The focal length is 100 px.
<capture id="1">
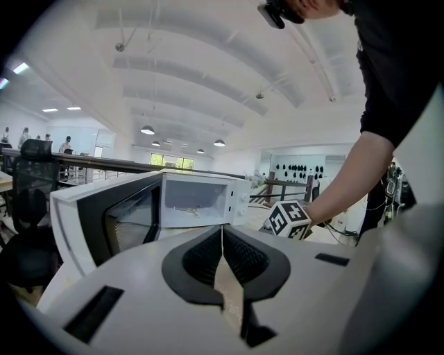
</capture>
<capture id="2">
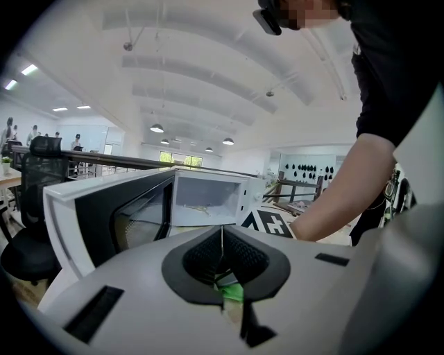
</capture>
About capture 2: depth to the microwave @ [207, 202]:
0.6 meters.
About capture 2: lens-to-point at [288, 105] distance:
2.9 meters.
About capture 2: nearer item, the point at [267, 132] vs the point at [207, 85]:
The point at [207, 85].
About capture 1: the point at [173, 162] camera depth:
5.7 meters.
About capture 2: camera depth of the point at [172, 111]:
3.7 meters.
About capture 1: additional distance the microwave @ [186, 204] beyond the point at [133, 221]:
0.4 meters.
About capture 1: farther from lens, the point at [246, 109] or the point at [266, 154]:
The point at [266, 154].
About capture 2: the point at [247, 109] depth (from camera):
3.6 meters.
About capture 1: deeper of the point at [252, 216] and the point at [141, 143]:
The point at [141, 143].
